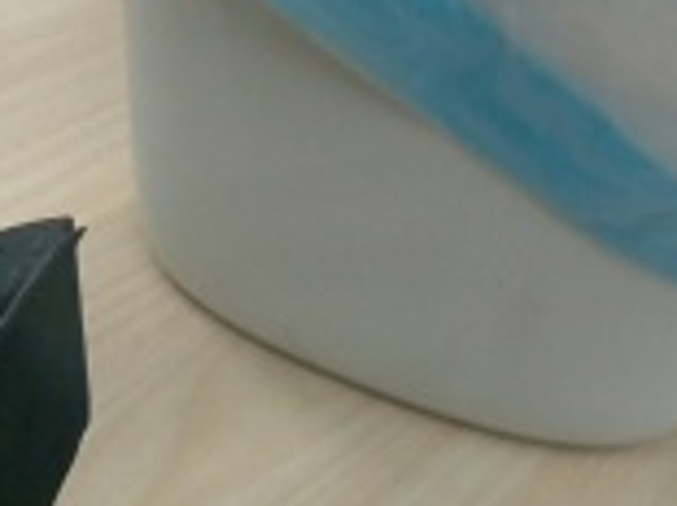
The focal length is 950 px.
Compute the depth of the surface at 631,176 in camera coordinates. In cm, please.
17.0 cm.
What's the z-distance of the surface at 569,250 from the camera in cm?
19.2 cm.
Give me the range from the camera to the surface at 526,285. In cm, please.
20.3 cm.
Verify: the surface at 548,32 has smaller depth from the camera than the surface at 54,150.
Yep.
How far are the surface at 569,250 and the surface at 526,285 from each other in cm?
1.5 cm.
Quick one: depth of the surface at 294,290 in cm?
23.3 cm.
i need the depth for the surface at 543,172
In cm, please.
17.7 cm.
